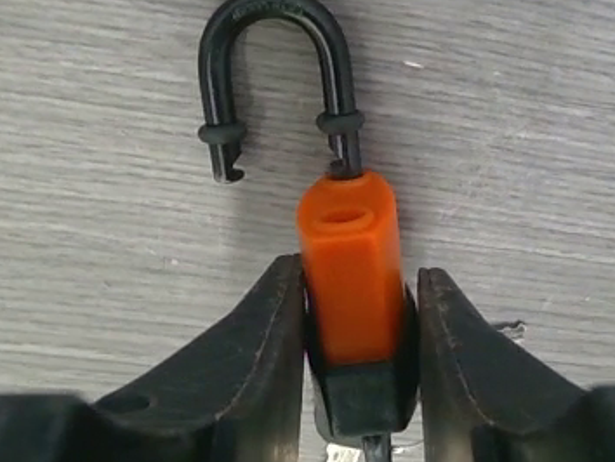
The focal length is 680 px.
In this picture, how far from the camera is the spot at [508, 310]? Report lengths in inches. Number only.
6.8
Depth estimate for the spot at [165, 412], please. Report lengths in inches. Number only.
2.9
What's the z-distance of the spot at [541, 32] from the camera? Report lengths in inches. Number only.
5.6
depth of the spot at [346, 21]
Report lengths in inches. Number only.
5.6
